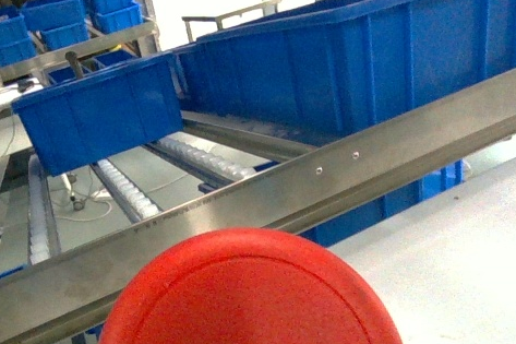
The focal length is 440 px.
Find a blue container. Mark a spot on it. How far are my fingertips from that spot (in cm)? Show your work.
Where the fingertips would meet: at (232, 323), depth ≈ 10.0 cm
Blue container: at (82, 121), depth ≈ 91.1 cm
Forward = object depth − fingertip depth = 91.1 − 10.0 = 81.1 cm
Right of the fingertips ≈ -23.9 cm
Down from the fingertips ≈ -23.3 cm
Total distance = √(forward² + right² + down²) = √(81.1² + (-23.9)² + (-23.3)²) = 87.7 cm
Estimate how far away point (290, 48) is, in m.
0.643
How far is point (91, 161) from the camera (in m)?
0.950
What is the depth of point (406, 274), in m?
0.582
